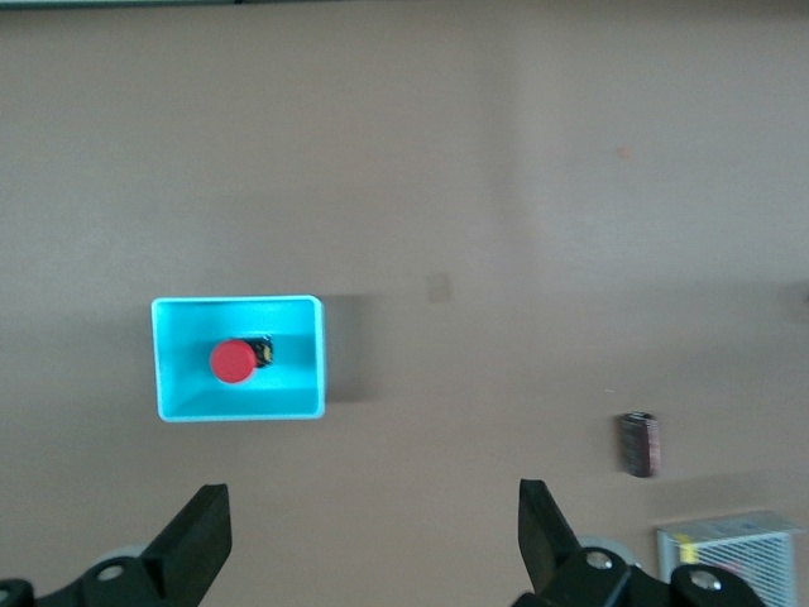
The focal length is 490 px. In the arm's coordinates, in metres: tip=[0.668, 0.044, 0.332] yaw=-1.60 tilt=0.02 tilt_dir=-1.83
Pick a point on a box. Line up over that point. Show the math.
Box: at (304, 405)
Going straight down, the gripper lands at: (392, 339)
Offset right in the image ≈ -0.083 m
Offset up in the image ≈ -0.053 m
Image right, in the arm's axes = (cos(yaw), sin(yaw)) = (cos(-1.60), sin(-1.60)) = (-0.029, -1.000)
Image up, in the arm's axes = (-sin(yaw), cos(yaw)) = (1.000, -0.029)
Move = offset right × image right + offset up × image up = -0.083 × (-0.029, -1.000) + (-0.053) × (1.000, -0.029) = (-0.051, 0.085) m
Goal = tip + move = (0.668, 0.044) + (-0.051, 0.085) = (0.617, 0.129) m
Length of the move = √((-0.051)² + 0.085²) = 0.099 m
Lined up already (within 0.02 m)? 0.099 ≥ 0.02, so no
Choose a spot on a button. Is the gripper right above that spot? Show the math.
Button: at (231, 359)
Going straight down, the gripper lands at: (392, 339)
Offset right in the image ≈ -0.136 m
Offset up in the image ≈ -0.002 m
Image right, in the arm's axes = (cos(yaw), sin(yaw)) = (cos(-1.60), sin(-1.60)) = (-0.029, -1.000)
Image up, in the arm's axes = (-sin(yaw), cos(yaw)) = (1.000, -0.029)
Move = offset right × image right + offset up × image up = -0.136 × (-0.029, -1.000) + (-0.002) × (1.000, -0.029) = (0.002, 0.136) m
Goal = tip + move = (0.668, 0.044) + (0.002, 0.136) = (0.670, 0.180) m
Length of the move = √(0.002² + 0.136²) = 0.136 m
Lined up (within 0.02 m)? 0.136 ≥ 0.02, so no
